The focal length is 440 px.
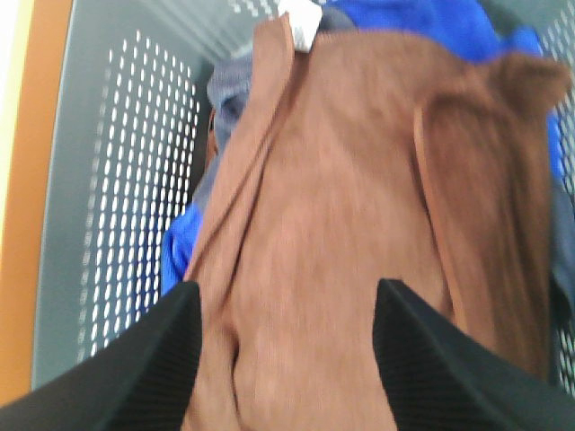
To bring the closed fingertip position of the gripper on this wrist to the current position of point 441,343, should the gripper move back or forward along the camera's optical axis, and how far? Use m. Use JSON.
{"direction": "back", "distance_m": 0.035}

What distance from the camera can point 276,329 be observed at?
0.230 metres

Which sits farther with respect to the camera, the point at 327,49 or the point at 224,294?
the point at 327,49

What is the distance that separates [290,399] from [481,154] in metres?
0.160

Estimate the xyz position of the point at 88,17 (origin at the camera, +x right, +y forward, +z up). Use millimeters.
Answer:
(-104, 236, 94)

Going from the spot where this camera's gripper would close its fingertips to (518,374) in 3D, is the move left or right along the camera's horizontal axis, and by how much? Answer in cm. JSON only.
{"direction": "right", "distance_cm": 3.9}

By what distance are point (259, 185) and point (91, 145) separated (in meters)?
0.094

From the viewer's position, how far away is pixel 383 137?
250 millimetres

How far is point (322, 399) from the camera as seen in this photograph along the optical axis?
0.213 m

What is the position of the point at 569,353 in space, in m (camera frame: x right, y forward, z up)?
(0.143, 0.226, -0.080)

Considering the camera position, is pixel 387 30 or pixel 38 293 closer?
pixel 38 293

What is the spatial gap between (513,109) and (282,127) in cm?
12.8

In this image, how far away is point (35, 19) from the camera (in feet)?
0.694

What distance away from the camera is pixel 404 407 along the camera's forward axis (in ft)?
0.329

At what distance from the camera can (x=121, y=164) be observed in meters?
0.267

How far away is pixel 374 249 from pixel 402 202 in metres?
0.029

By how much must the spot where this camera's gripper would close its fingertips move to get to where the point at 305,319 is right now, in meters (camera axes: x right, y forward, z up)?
(0.010, 0.102, -0.030)

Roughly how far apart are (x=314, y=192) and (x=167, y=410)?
16.1 cm

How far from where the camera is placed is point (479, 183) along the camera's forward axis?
0.232 m

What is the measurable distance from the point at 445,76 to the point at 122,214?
20.8 centimetres

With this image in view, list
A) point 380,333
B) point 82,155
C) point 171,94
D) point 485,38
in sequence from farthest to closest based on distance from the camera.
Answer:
point 171,94, point 485,38, point 82,155, point 380,333

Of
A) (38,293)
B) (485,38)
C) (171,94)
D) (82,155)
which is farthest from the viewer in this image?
(171,94)

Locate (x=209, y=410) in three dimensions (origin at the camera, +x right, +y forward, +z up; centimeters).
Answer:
(-4.0, 23.6, -11.3)

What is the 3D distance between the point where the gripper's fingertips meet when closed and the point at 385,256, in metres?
0.111

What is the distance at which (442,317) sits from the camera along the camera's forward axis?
0.096 m

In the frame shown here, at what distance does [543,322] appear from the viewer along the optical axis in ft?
0.718
